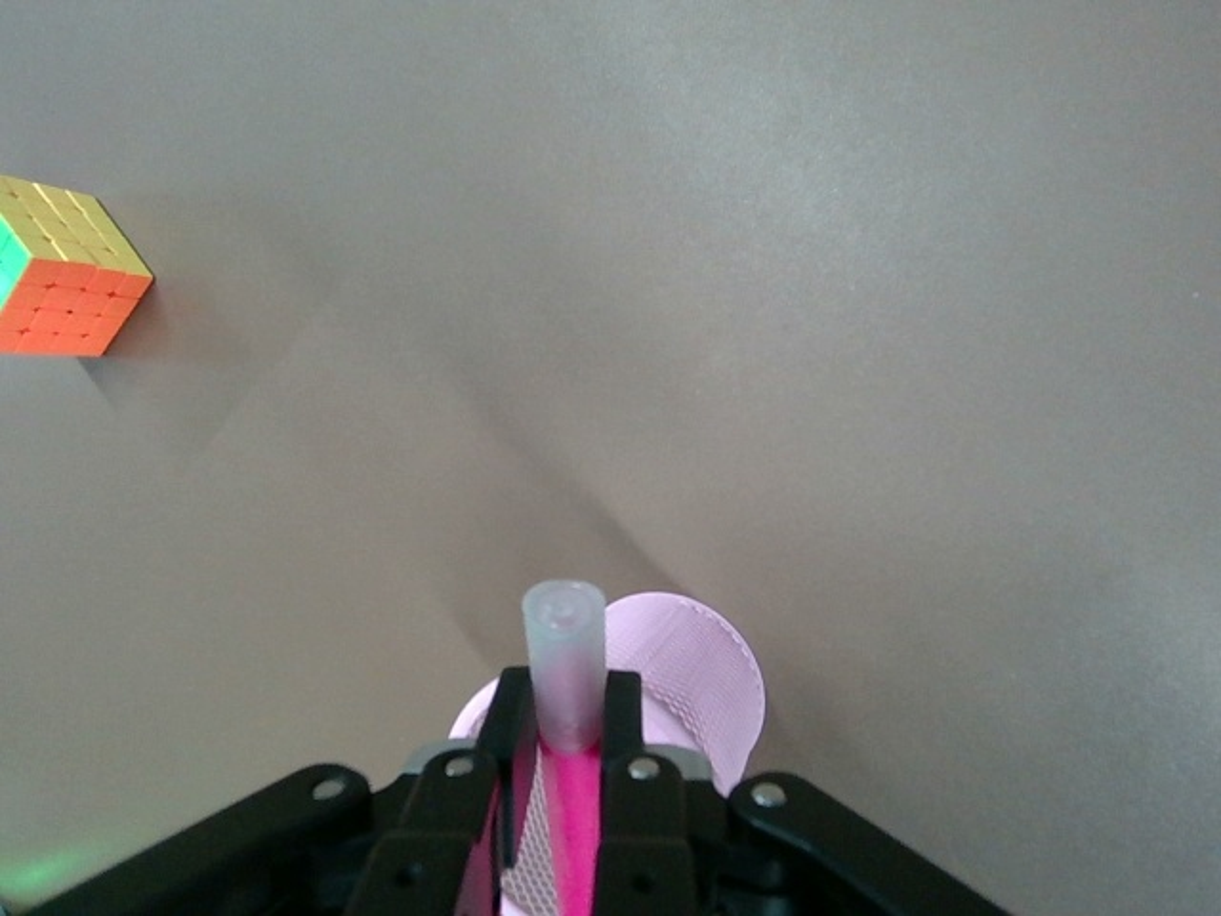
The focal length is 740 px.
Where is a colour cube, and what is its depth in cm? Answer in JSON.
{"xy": [67, 268], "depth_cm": 33.3}
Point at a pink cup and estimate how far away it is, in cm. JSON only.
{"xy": [697, 668], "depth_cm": 24.7}
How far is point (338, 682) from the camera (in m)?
0.360
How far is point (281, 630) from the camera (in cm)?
36.9
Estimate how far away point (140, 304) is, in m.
0.377
